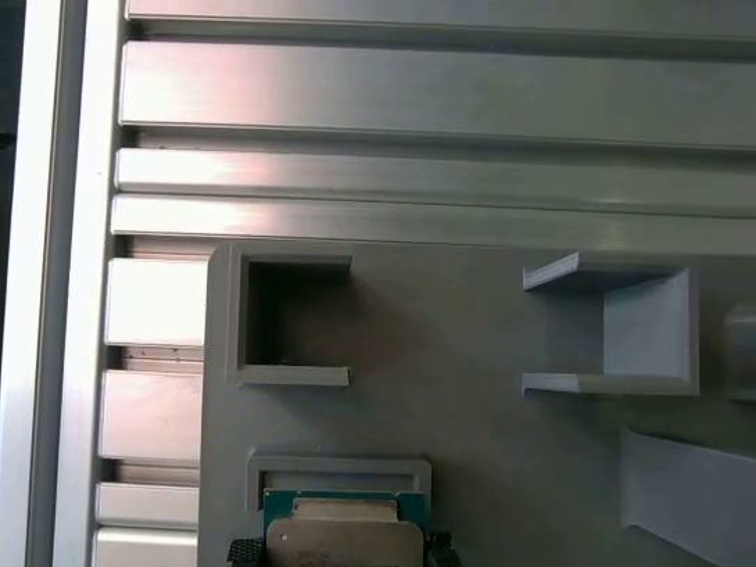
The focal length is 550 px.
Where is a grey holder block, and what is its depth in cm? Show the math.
Position in the image: (649, 297)
Opposite edges: (611, 255), (611, 393)
Apparent span = 393 - 255 = 138 px
True span: about 3.7 cm
Distance from the camera = focal length * true span / apparent span = 550 * 3.7 / 138 = 14.7 cm
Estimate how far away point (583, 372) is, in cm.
18.5
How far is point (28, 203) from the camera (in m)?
0.20
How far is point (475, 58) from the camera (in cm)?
19.6
